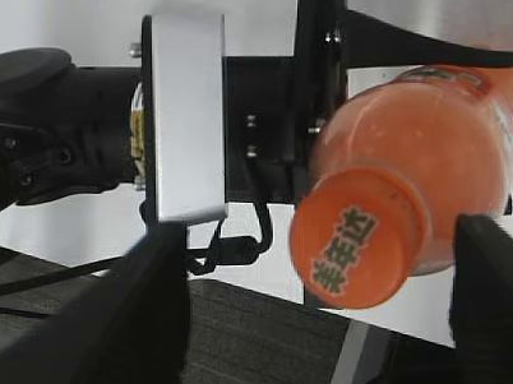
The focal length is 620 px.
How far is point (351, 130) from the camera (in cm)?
18.0
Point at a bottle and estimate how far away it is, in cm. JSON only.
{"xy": [417, 153], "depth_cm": 16.7}
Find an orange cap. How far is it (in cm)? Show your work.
Position in the image: (360, 226)
Opposite edges: (324, 301), (387, 174)
Size in pixels = sqrt((387 - 324)^2 + (301 - 174)^2) = 142 px
Real size: about 3.2 cm
Distance from the camera = focal length * real size / size in pixels = 620 * 3.2 / 142 = 14.0 cm
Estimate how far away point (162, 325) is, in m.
0.10
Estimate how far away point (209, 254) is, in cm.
31.5
